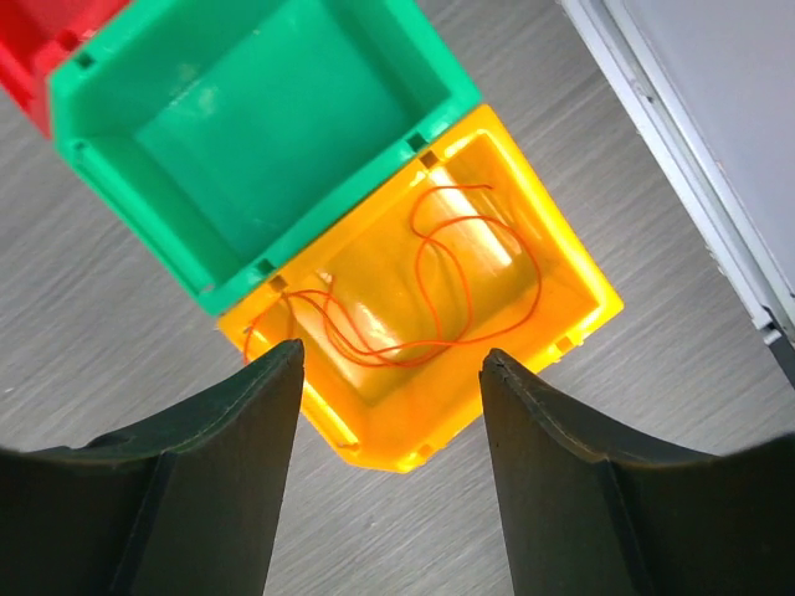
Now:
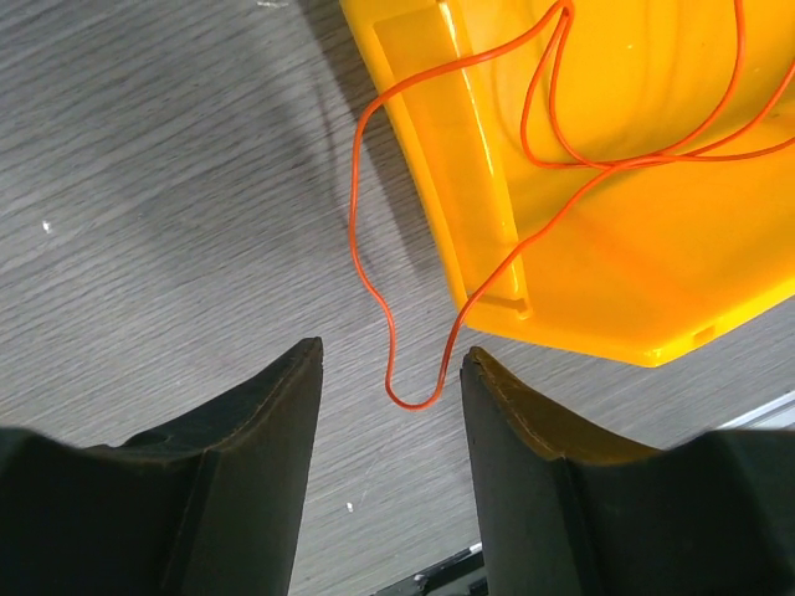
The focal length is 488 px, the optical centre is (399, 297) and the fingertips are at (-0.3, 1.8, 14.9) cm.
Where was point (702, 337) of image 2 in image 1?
[425, 451]
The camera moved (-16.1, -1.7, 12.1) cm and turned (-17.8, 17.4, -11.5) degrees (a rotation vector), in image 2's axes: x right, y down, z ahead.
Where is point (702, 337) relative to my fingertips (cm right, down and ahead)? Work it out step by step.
Match in image 1: (425, 451)
Lens distortion: small
Without the rotation = (425, 451) rotated by (17.8, -17.4, 11.5) degrees = (260, 284)
Parallax in x = 260 − 702 = -442 px
Pixels from centre = 260 − 399 = -139 px
Depth = (focal length × move right − pixels from centre × move ahead) ÷ parallax = (488 × (-16.1) − (-139) × 12.1) ÷ (-442) = (-7856.8 − (-1681.9)) ÷ (-442) = -6174.9 ÷ (-442) = 14.0 cm
Right of the camera = (x − centre x) × depth ÷ focal length = (702 − 399) × 14.0 ÷ 488 = 8.7 cm
Down from the camera = (y − centre y) × depth ÷ focal length = (337 − 297) × 14.0 ÷ 488 = 1.1 cm
Offset = (right, down, depth) − fingertips = (8.7, 1.1, 14.0) − (-0.3, 1.8, 14.9) = (9.0, -0.7, -0.9) cm
Would closing now pinch that exact spot? no
